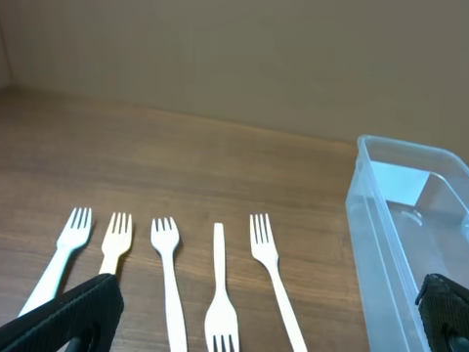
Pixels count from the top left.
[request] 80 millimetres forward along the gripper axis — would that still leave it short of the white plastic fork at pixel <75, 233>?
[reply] yes
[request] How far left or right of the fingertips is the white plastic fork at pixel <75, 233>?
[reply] left by 199 millimetres
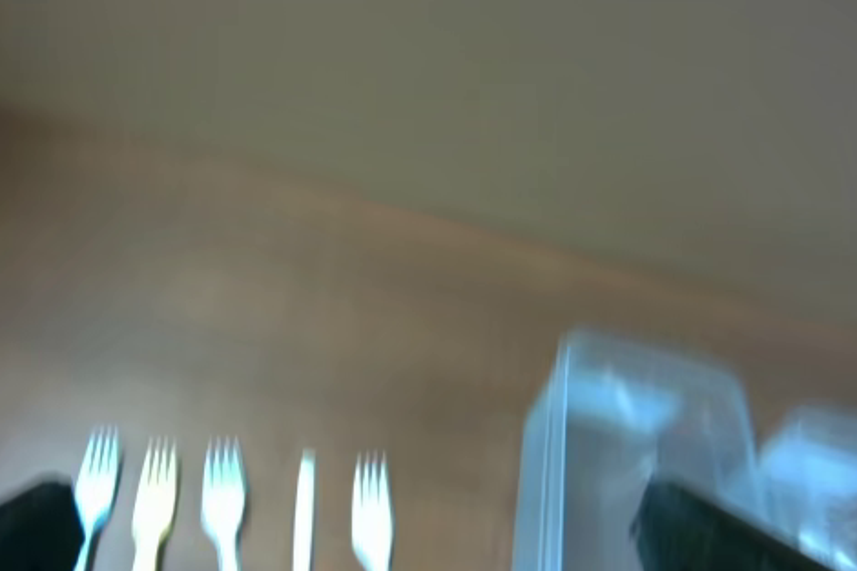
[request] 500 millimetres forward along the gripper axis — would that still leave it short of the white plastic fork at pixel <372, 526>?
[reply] no
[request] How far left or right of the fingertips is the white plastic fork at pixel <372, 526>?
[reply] right by 6 millimetres
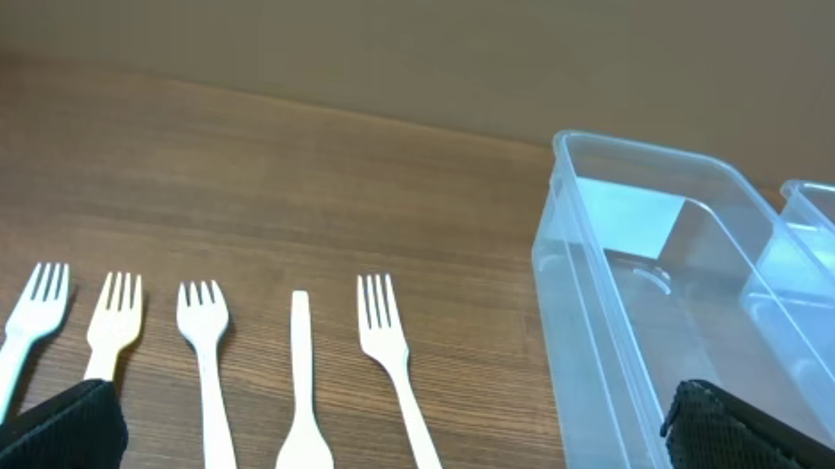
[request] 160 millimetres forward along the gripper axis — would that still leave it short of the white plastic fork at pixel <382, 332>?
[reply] yes
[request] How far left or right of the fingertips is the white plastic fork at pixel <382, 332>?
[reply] left by 11 millimetres
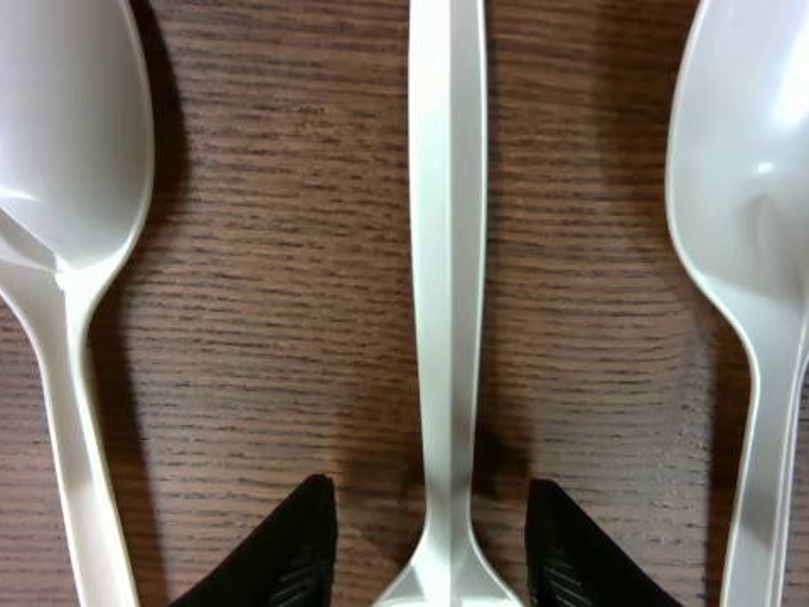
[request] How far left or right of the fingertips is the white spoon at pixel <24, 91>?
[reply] left by 56 millimetres
